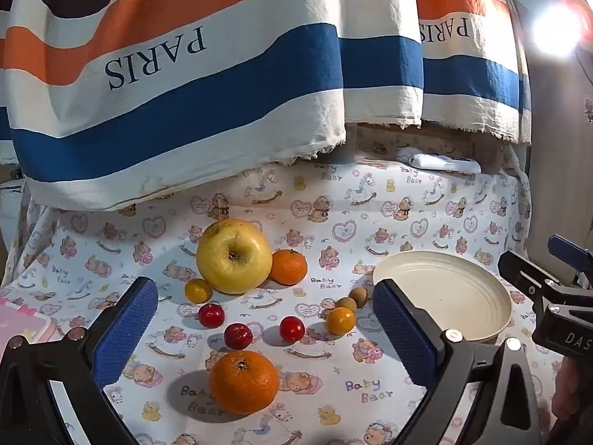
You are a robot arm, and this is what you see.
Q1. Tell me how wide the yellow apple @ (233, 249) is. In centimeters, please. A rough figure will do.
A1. Around 8 centimeters across.

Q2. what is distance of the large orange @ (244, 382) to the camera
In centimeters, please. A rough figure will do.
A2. Roughly 14 centimeters.

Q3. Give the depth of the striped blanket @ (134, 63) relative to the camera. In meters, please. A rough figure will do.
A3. Roughly 0.23 meters.

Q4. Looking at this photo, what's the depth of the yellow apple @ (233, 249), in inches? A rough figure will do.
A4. I'd say 10 inches.

